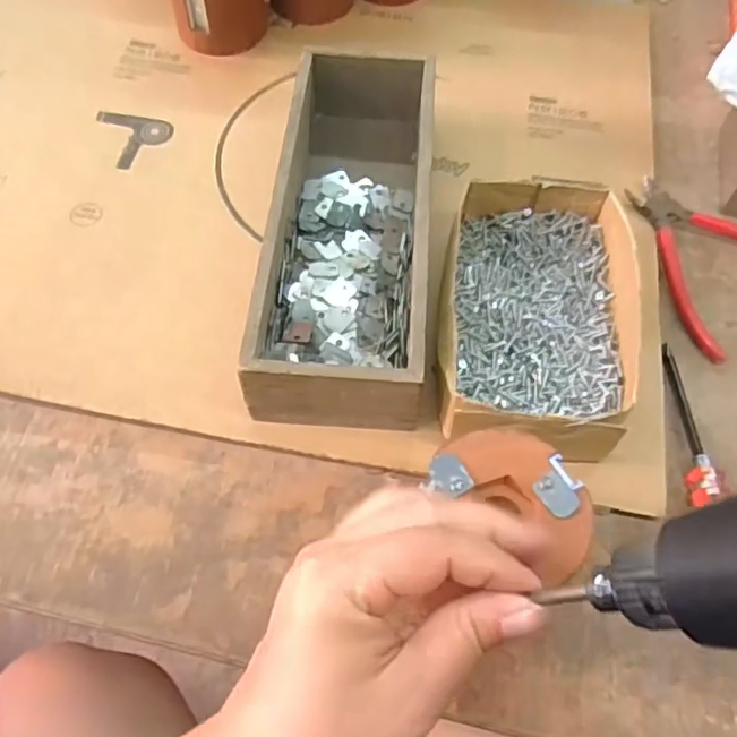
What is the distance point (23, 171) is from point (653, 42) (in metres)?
0.56

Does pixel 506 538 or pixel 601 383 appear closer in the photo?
pixel 506 538

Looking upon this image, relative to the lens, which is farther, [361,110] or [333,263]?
[361,110]

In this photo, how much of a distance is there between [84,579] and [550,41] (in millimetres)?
585

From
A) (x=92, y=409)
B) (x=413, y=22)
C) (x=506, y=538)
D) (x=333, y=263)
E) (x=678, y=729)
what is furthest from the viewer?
(x=413, y=22)

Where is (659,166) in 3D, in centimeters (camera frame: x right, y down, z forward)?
(24.2, -16.8, 56.1)

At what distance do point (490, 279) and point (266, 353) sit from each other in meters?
0.16

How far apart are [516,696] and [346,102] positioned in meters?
0.43

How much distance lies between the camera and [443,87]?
56.3 cm

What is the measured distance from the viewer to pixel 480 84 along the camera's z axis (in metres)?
0.57

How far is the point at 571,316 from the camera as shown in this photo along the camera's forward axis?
1.407ft

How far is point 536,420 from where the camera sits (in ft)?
1.17

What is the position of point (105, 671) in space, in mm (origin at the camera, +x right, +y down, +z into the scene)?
(-201, 232, 510)

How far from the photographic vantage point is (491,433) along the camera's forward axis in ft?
1.04

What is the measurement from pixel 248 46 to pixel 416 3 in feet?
0.55

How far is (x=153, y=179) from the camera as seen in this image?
0.51 metres

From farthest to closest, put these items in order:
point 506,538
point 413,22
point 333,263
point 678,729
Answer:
point 413,22, point 333,263, point 678,729, point 506,538

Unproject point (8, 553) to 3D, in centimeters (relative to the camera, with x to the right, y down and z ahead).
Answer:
(-20.3, 10.4, 37.5)

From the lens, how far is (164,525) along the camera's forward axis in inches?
15.24

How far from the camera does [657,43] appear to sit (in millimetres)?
621

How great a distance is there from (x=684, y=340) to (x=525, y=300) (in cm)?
11.8

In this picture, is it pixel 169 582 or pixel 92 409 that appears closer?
pixel 169 582

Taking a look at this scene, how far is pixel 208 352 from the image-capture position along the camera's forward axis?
42.7 cm
